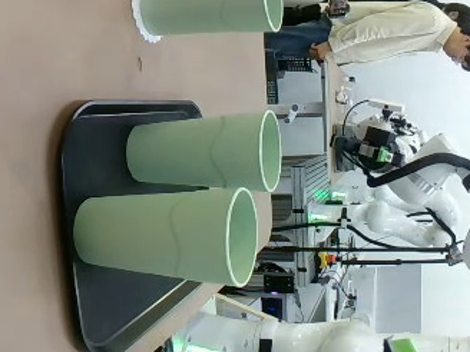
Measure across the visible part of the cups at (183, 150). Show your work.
True span: about 16.8 cm
Edges: (126, 150), (281, 150)
Apparent span = 281 - 126 = 155 px
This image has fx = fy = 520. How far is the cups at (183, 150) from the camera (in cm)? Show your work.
Distance = focal length * true span / apparent span = 520 * 16.8 / 155 = 56.4 cm
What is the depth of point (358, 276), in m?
3.120
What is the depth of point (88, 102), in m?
0.477
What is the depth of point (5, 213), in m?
0.383
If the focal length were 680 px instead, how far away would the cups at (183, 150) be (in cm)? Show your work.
Distance = focal length * true span / apparent span = 680 * 16.8 / 155 = 73.7 cm
